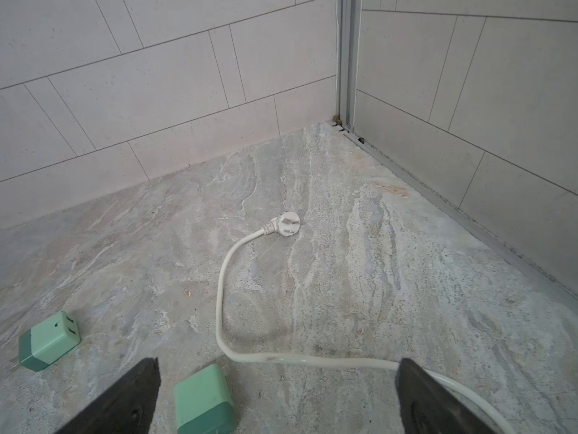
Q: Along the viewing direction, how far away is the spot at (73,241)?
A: Somewhere near 0.388 m.
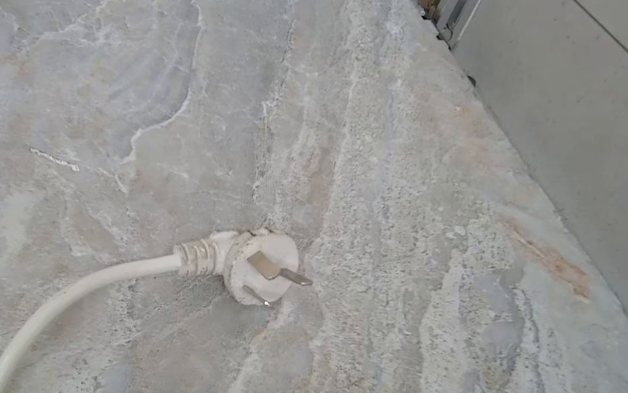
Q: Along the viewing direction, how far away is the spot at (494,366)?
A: Somewhere near 0.215 m.
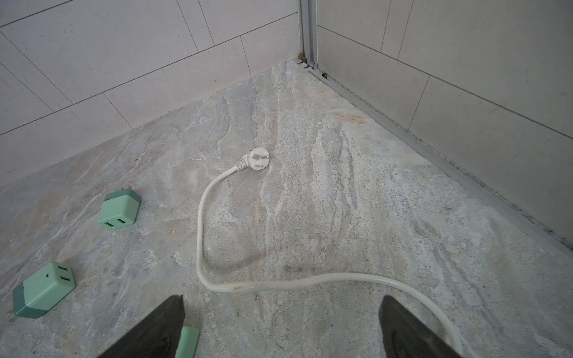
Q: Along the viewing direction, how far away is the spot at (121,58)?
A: Somewhere near 0.392 m.
